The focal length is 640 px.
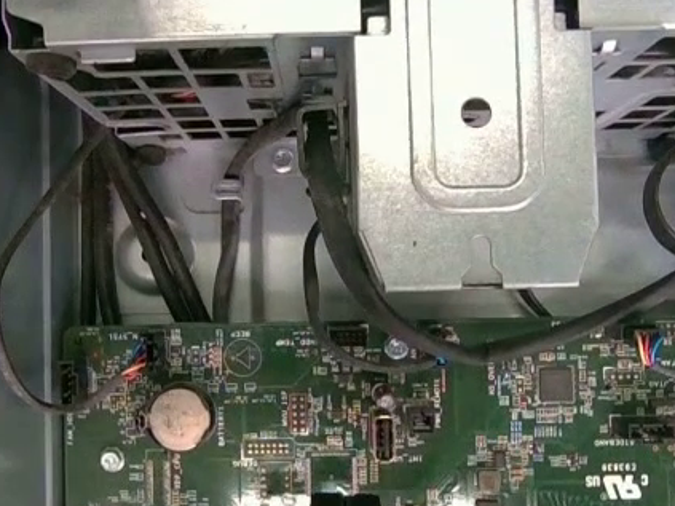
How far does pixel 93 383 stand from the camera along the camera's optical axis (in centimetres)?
20.5

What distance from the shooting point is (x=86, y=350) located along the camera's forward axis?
8.05 inches

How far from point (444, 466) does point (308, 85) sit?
0.128 m

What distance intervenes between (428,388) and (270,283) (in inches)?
2.55

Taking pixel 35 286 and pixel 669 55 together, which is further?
pixel 35 286

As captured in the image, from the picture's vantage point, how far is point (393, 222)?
0.419ft

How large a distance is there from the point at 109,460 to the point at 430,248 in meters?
0.137

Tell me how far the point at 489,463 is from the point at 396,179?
0.120 meters

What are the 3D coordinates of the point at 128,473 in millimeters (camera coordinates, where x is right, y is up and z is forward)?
(-69, -73, 203)

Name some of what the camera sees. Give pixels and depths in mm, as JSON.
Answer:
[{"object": "coin battery", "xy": [181, 417], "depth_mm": 198}, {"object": "metal drive cage", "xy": [471, 94], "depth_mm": 130}]

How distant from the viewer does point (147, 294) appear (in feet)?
0.730

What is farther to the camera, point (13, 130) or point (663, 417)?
point (663, 417)

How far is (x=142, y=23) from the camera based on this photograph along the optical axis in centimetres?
13.2

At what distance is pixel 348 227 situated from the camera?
0.138 metres

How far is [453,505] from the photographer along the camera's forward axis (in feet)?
0.672

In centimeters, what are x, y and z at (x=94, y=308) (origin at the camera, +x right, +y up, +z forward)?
(-8.5, -2.0, 21.8)

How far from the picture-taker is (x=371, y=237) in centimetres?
12.8

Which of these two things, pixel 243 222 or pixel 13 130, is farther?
pixel 243 222
